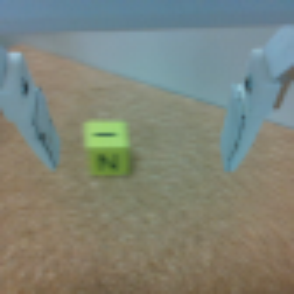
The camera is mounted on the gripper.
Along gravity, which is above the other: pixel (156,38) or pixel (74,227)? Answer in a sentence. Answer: It's pixel (156,38).
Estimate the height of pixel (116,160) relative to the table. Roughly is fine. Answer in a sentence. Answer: Its height is 0.02 m.
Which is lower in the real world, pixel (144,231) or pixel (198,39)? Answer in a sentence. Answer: It's pixel (144,231).
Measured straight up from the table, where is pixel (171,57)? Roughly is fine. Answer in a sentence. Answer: Its height is 0.03 m.
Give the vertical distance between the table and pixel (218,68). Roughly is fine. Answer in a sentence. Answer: It's 0.03 m up.
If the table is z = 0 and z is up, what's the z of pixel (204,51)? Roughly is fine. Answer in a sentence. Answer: It's 0.04 m up.
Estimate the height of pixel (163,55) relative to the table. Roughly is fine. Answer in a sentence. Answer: Its height is 0.03 m.
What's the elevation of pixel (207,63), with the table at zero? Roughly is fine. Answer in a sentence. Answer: It's 0.03 m up.
